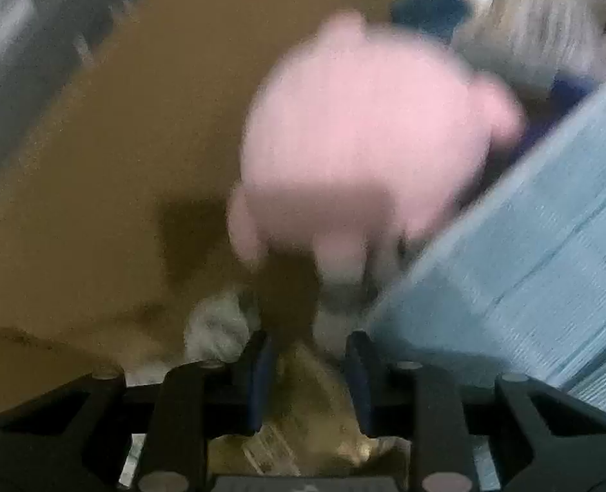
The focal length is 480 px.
[request] what's the real distance point (118,87) to point (372,400)
(in cm)
[reply] 14.6
[request] Estimate, in the real 3D scene, the distance from point (489,66) to point (22,218). (in cm)
[reply] 20.1
[request] does the camera sit more than 7 cm from point (372,400)
[reply] yes
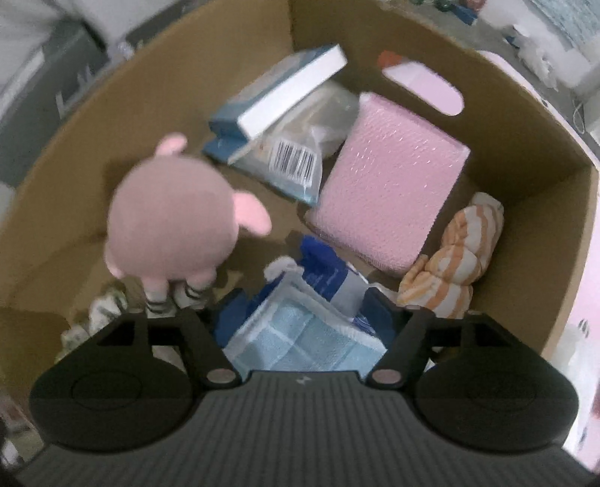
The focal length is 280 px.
[request] what's the real distance point (107,280) to point (191,209)
(in cm)
[reply] 14.5
[request] Estimate, in the real 3D scene, the distance from point (356,262) to point (170,30). (in cm)
[reply] 22.7
[request] does the camera sit more than 30 cm from point (107,280)
[reply] no
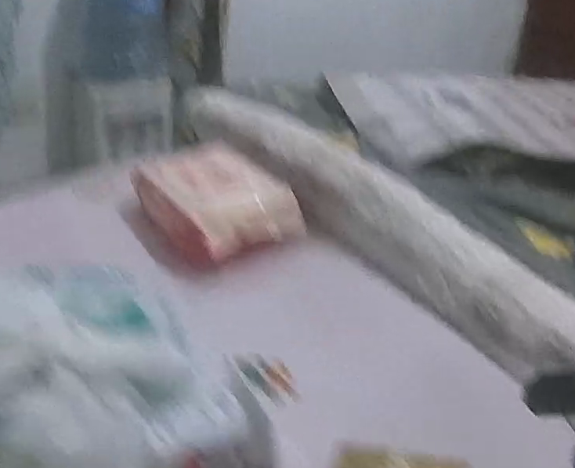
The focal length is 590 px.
[request] what's the real distance point (66,443) to point (514,23)
(in cm)
[reply] 295.9
[request] Estimate, in the real 3D scene, the distance from point (121,433) to point (511,56). (in cm)
[reply] 293.8
[request] does the camera sit more than 460 cm from point (417,39)
[reply] no
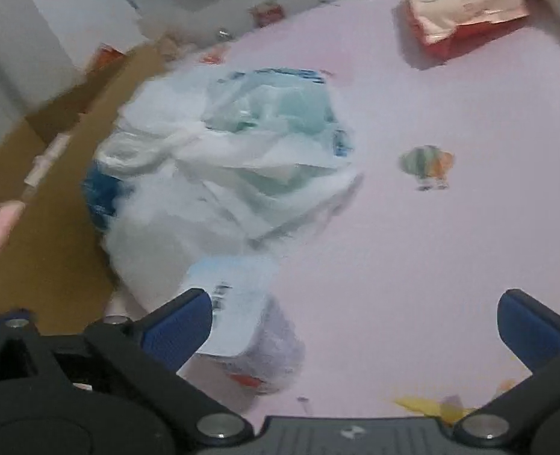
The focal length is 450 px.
[request] what's the real distance point (469,64) to point (248,120)
(in cm)
[reply] 23.1
[request] Estimate, in the real 3D scene, the distance from point (325,306) to point (427,9). (in cm)
[reply] 33.0
[request] does the camera sit more than 60 cm from point (248,120)
[reply] no
